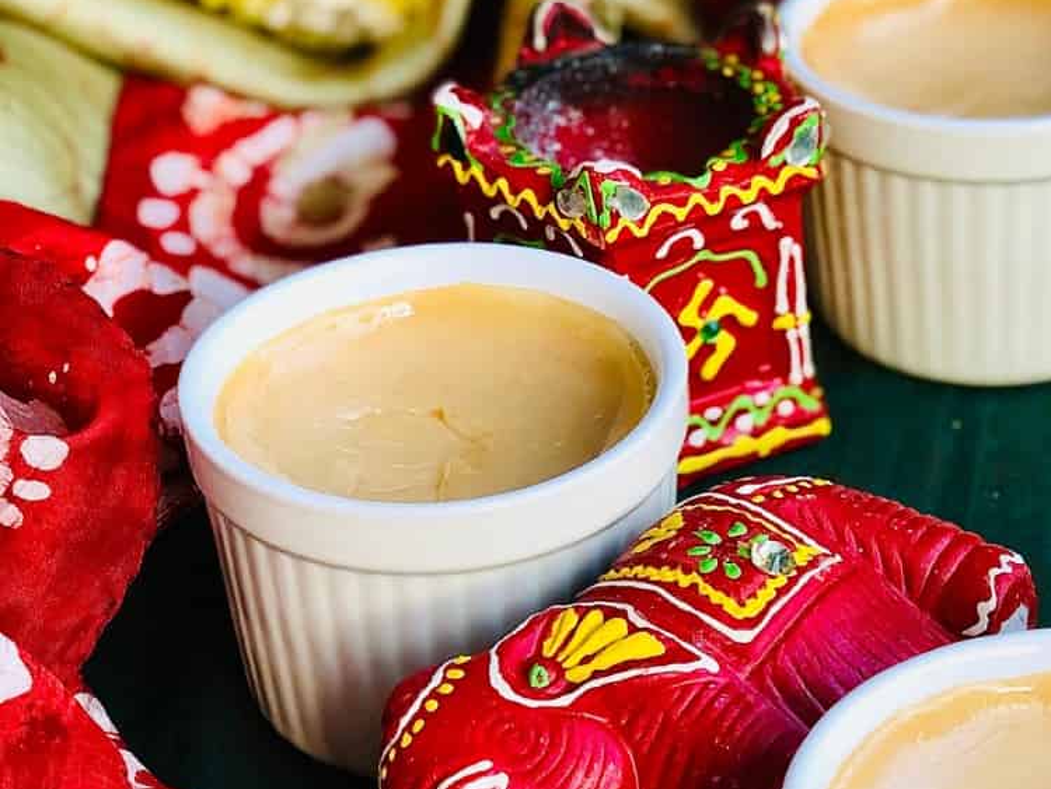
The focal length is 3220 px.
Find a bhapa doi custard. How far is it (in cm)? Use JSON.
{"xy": [436, 395], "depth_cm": 48.4}
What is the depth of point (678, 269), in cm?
51.4
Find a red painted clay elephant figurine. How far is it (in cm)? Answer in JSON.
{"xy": [663, 735], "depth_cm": 43.1}
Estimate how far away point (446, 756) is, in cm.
42.6
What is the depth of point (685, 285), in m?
0.52
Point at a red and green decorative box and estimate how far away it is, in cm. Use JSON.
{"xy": [666, 203], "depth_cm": 50.3}
